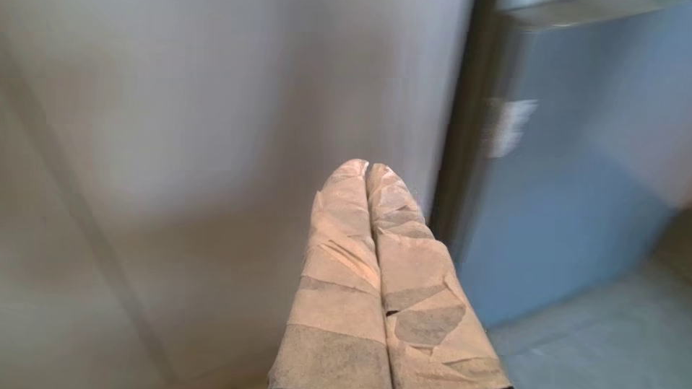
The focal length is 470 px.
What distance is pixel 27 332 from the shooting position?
0.665 metres

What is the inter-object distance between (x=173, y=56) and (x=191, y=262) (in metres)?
0.334

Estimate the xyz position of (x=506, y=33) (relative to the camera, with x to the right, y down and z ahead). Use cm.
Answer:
(20.2, -20.6, 62.7)

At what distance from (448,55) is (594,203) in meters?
0.489

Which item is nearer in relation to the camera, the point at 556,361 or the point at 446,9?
the point at 446,9

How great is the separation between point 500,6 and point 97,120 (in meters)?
0.503

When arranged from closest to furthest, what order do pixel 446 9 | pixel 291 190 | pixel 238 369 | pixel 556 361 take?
1. pixel 446 9
2. pixel 291 190
3. pixel 238 369
4. pixel 556 361

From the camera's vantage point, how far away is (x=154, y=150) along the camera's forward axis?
55.9 centimetres

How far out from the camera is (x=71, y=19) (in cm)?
43.1

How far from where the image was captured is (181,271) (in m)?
0.716

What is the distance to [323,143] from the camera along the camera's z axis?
2.184 ft

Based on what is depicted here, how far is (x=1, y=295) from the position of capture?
60.2cm

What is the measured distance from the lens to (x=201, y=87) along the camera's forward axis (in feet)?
1.743

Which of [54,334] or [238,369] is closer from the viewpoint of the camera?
[54,334]

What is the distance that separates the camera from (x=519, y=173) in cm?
76.5

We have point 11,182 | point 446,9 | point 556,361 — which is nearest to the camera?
point 11,182

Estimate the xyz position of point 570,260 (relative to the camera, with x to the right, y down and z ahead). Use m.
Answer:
(0.493, 0.145, 1.090)

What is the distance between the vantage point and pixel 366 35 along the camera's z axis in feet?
1.902

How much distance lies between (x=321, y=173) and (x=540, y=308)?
0.801 m

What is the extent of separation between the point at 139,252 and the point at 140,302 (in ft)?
0.370

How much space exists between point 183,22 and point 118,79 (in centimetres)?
9.0

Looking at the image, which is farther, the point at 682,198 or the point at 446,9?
the point at 682,198

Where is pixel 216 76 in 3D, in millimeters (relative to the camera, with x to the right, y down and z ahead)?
(-147, -132, 531)
